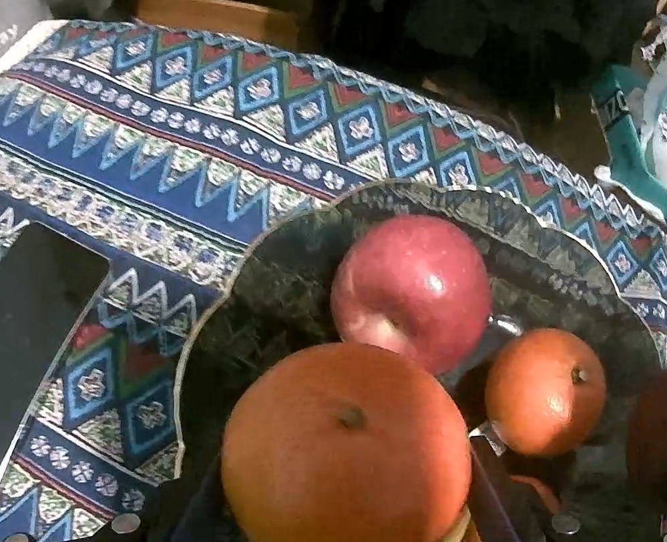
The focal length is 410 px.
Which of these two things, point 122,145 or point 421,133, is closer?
point 122,145

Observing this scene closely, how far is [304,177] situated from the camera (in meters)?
0.245

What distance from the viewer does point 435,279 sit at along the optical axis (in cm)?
15.8

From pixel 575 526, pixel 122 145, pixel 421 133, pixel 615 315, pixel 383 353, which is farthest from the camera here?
pixel 421 133

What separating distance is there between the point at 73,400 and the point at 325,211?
0.156 m

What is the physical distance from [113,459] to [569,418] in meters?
0.212

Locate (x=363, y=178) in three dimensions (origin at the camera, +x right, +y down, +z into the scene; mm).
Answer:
(18, -58, 250)

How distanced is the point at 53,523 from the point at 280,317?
0.157 m

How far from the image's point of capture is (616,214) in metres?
0.272

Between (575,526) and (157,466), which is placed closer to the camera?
(575,526)

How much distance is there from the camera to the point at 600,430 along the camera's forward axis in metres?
0.181

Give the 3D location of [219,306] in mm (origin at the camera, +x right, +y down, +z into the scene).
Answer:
(-45, 13, 159)

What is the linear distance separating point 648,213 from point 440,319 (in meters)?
0.431

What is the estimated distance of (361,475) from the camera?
0.071 metres

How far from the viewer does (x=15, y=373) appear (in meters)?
0.157

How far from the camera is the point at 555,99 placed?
1.855ft

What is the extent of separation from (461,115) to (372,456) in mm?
266

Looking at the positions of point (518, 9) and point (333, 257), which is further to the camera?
point (518, 9)

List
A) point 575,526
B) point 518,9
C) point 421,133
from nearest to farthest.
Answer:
point 575,526 < point 421,133 < point 518,9

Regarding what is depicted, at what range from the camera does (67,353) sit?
176mm

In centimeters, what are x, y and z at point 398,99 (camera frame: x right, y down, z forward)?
(4.4, -12.1, 26.6)

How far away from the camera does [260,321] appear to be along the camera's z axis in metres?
0.200

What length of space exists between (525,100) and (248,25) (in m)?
0.490
